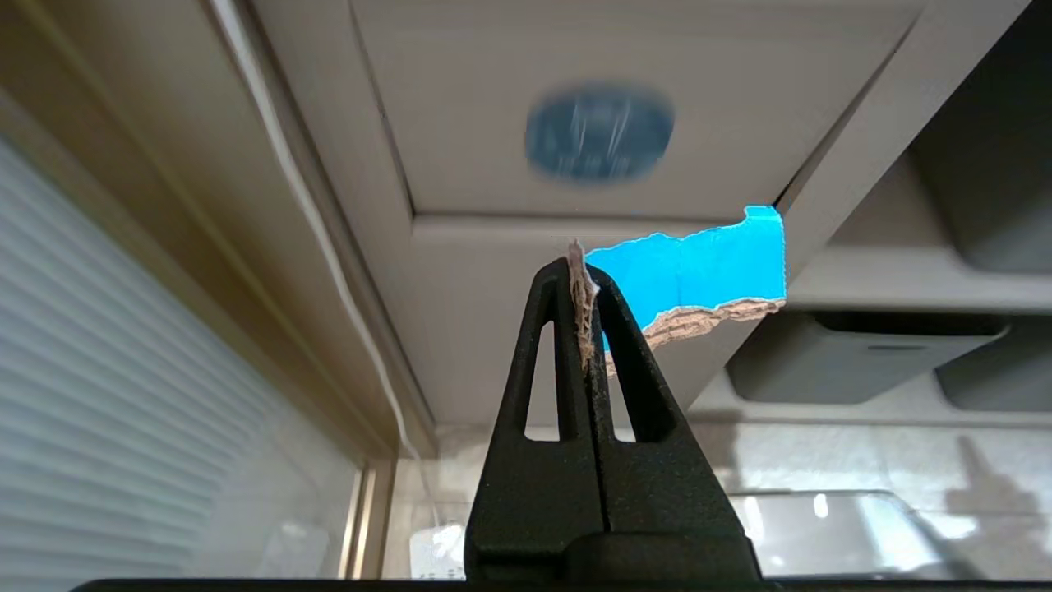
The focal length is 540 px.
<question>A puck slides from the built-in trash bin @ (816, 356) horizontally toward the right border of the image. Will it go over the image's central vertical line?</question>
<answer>no</answer>
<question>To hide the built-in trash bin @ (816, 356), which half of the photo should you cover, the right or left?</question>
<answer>right</answer>
